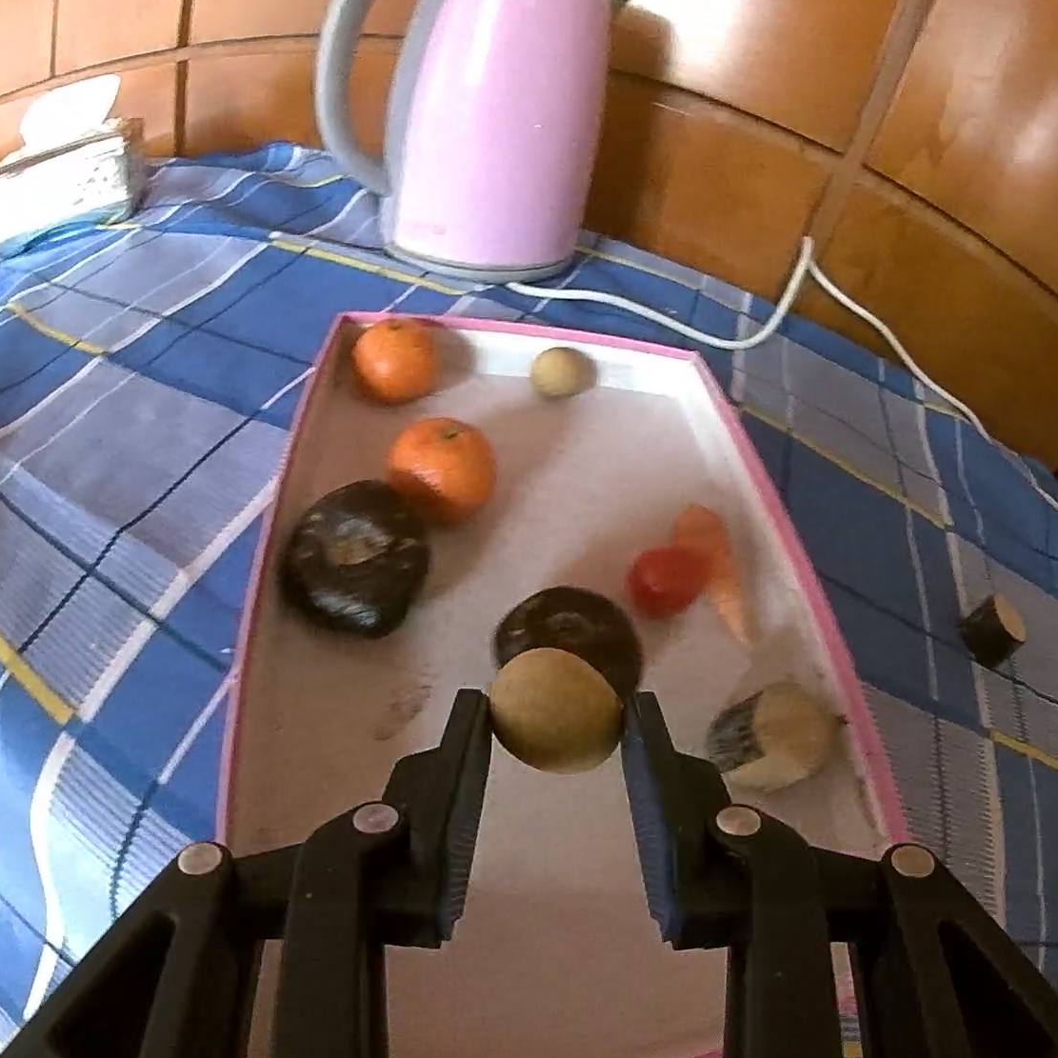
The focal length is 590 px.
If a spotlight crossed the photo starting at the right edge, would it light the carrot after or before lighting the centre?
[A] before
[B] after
[A] before
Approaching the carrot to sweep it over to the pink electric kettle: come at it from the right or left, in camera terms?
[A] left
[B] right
[B] right
